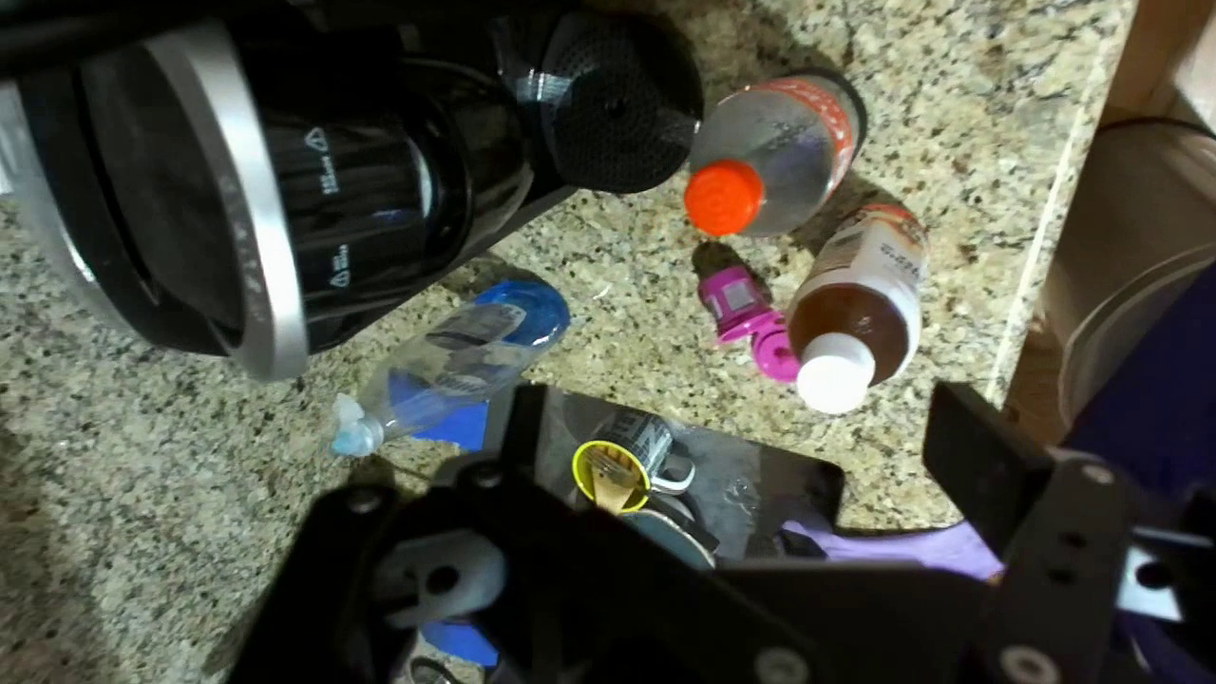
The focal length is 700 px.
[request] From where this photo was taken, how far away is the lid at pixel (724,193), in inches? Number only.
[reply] 11.2
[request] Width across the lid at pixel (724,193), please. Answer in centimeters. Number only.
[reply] 3.3
